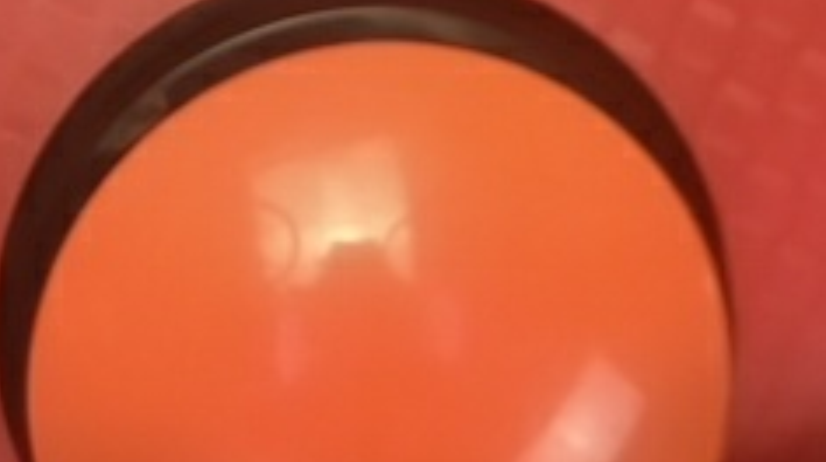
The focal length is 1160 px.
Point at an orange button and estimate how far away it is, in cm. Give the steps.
Pixel: (376, 372)
Endpoints: (26, 385), (729, 385)
Apparent span = 729 − 26 = 703 px
Physical span ≈ 6.8 cm
Distance = focal length × physical span / apparent span = 1160 × 6.8 / 703 = 11.2 cm
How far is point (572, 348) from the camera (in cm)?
11.1
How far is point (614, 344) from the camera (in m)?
0.11
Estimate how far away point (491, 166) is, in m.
0.11
